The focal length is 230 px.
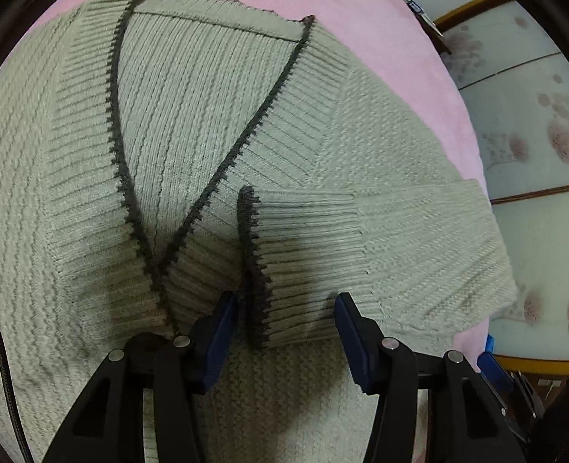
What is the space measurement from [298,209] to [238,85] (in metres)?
0.075

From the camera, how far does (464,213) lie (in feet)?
0.577

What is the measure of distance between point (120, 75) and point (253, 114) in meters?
0.078

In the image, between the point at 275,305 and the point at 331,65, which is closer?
the point at 275,305

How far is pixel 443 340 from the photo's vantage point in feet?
0.506

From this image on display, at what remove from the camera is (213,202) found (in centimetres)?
9.6

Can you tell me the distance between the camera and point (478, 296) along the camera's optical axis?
0.166m

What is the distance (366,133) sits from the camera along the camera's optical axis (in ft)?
0.460

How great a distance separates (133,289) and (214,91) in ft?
0.325

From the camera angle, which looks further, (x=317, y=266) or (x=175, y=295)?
(x=317, y=266)

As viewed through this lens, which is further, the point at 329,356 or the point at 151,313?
the point at 329,356

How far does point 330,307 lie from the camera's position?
11.1 centimetres

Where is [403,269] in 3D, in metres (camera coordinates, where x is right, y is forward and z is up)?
(0.079, 0.138, -0.024)

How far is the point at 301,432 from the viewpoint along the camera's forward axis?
0.095m

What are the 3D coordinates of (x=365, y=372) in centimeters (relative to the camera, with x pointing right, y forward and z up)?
(2.7, 6.4, -4.7)

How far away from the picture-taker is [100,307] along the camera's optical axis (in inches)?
2.60

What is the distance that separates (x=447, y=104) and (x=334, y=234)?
0.368 m

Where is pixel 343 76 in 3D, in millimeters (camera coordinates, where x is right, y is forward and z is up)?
(44, 140, 115)

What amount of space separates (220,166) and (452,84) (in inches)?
22.60

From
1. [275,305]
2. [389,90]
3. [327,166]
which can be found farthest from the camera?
[389,90]

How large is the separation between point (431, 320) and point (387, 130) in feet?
0.494

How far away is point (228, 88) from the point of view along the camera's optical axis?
102mm

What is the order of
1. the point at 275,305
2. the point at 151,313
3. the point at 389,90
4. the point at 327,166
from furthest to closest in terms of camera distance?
the point at 389,90
the point at 327,166
the point at 275,305
the point at 151,313
